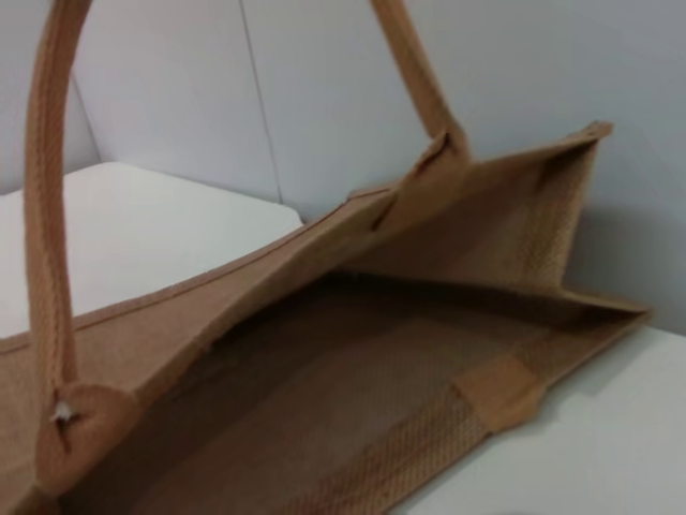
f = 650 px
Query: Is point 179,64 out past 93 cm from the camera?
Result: no
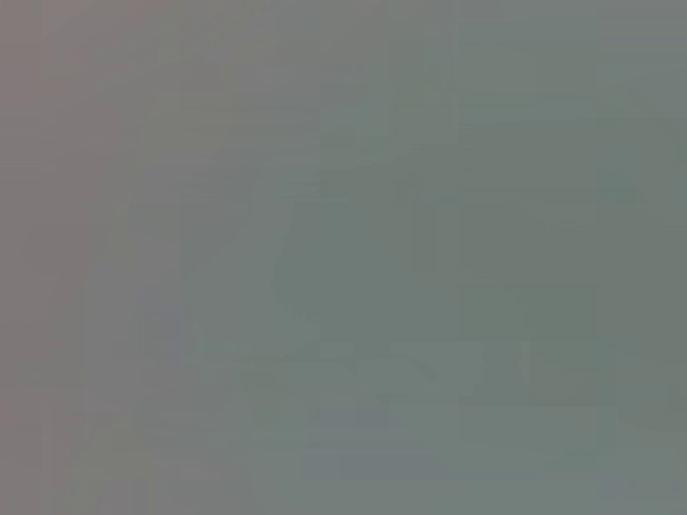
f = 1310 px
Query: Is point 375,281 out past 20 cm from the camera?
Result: yes
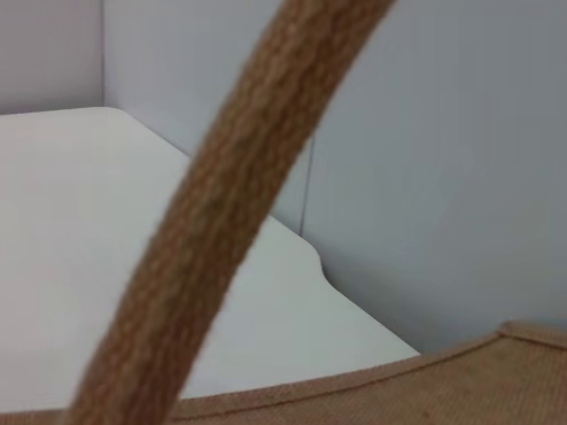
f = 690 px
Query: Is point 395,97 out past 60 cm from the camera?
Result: no
